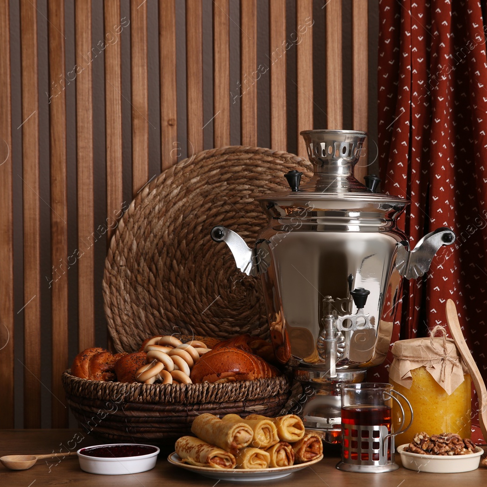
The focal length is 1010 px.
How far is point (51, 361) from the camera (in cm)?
186.0
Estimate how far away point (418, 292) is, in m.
1.77
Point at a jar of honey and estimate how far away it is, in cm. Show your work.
Position in the image: (432, 387)
Endpoints: (418, 338), (446, 432)
Size in the image = √((446 - 418)² + (432 - 338)²) = 98 px
Real size ≈ 14.9 cm
Distance from the camera = focal length · real size / size in the image = 1010 · 14.9 / 98 = 153.6 cm
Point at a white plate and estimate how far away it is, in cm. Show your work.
Position in the image: (241, 472)
Endpoints: (168, 460), (320, 460)
Size in the image = 320 - 168 = 152 px
Real size ≈ 21.1 cm
Distance from the camera = focal length · real size / size in the image = 1010 · 21.1 / 152 = 140.2 cm
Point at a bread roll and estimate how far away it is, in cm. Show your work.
Position in the image: (230, 367)
Endpoints: (193, 367), (277, 369)
Size in the image = √((277 - 193)² + (369 - 367)²) = 84 px
Real size ≈ 12.8 cm
Distance from the camera = focal length · real size / size in the image = 1010 · 12.8 / 84 = 153.9 cm
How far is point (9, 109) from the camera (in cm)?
183.5
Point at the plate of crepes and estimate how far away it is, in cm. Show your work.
Position in the image: (247, 447)
Endpoints: (168, 457), (321, 446)
Size in the image = √((321 - 168)² + (457 - 446)²) = 153 px
Real size ≈ 21.5 cm
Distance from the camera = focal length · real size / size in the image = 1010 · 21.5 / 153 = 141.9 cm
